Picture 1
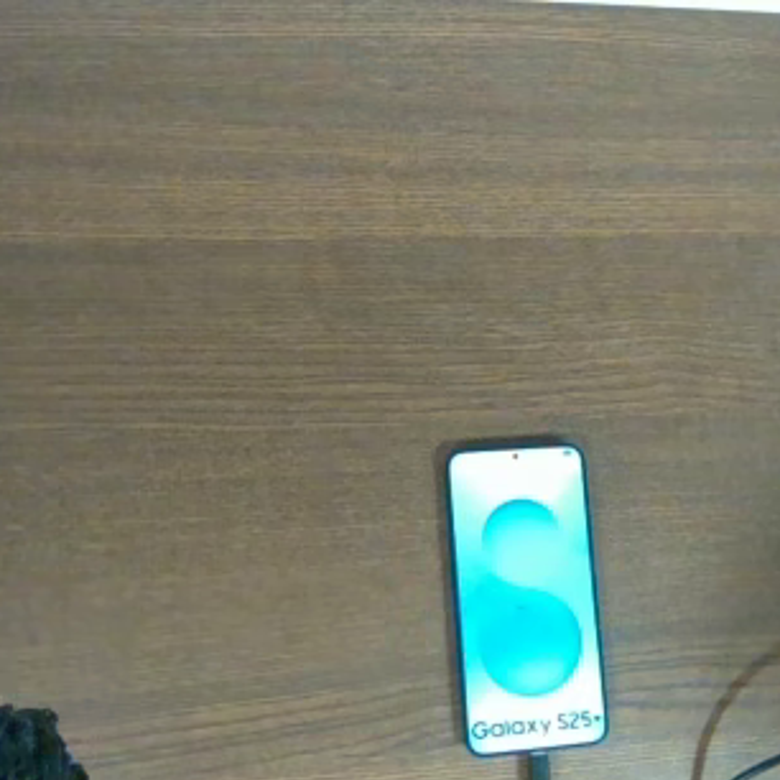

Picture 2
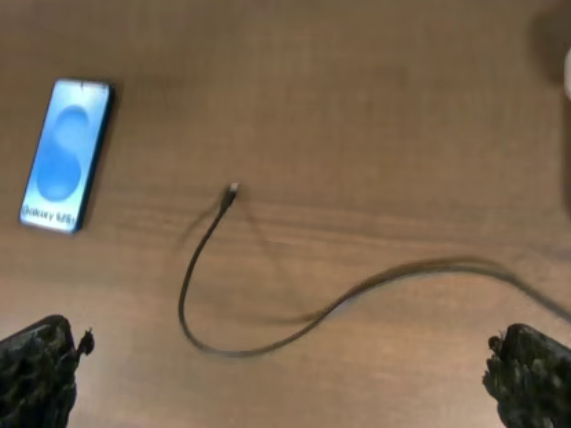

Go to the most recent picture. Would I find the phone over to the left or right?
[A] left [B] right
[A]
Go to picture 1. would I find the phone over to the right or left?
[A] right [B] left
[A]
